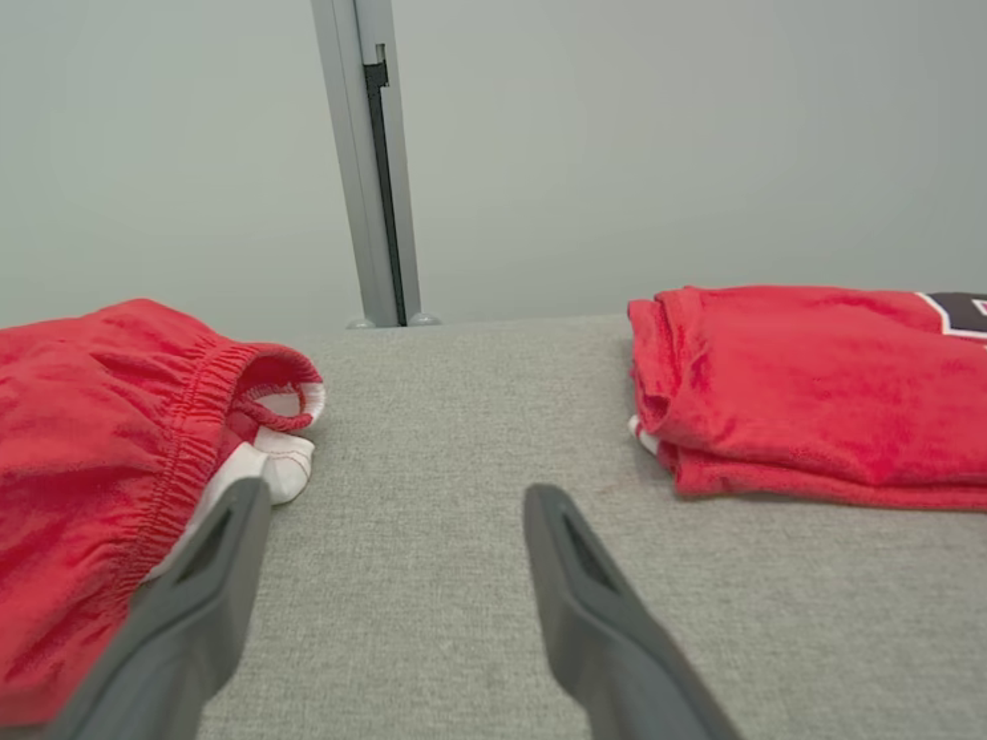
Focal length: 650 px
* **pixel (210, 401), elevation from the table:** 0.054 meters.
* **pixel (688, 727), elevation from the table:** 0.106 meters.
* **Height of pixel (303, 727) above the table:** 0.000 meters.
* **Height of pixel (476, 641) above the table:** 0.000 meters.
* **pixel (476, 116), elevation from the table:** 0.045 meters.
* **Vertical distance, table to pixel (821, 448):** 0.015 meters.
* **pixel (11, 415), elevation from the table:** 0.077 meters.
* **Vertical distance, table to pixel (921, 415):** 0.019 meters.
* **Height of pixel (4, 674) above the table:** 0.031 meters.
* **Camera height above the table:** 0.172 meters.
